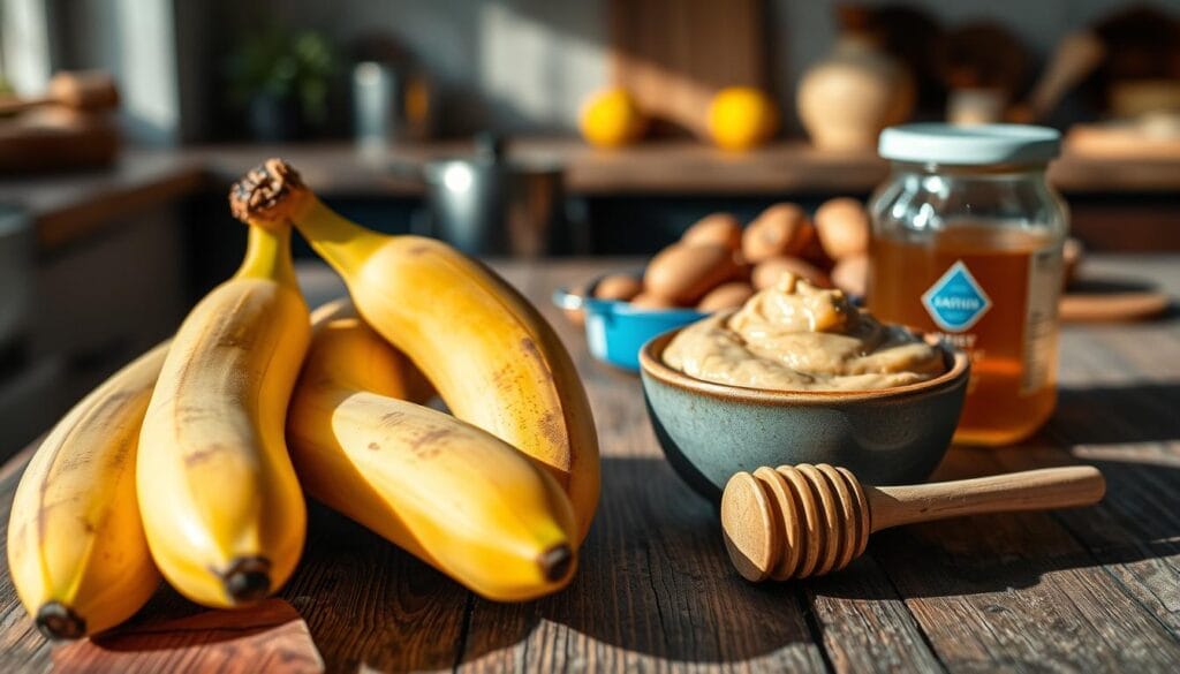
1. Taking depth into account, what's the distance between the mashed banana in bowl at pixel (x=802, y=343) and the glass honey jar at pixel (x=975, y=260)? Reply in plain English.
About 13.4 cm.
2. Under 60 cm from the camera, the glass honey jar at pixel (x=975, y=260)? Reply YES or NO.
NO.
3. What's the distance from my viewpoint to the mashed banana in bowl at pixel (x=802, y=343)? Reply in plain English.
The mashed banana in bowl at pixel (x=802, y=343) sits about 77.6 cm away.
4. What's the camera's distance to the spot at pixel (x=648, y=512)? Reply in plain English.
The camera is 81.2 cm from the spot at pixel (x=648, y=512).
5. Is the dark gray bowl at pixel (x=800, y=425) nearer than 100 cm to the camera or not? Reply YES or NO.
YES.
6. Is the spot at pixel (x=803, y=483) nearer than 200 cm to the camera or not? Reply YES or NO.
YES.
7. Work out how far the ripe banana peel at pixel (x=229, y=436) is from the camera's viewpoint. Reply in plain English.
The ripe banana peel at pixel (x=229, y=436) sits about 67.6 cm away.
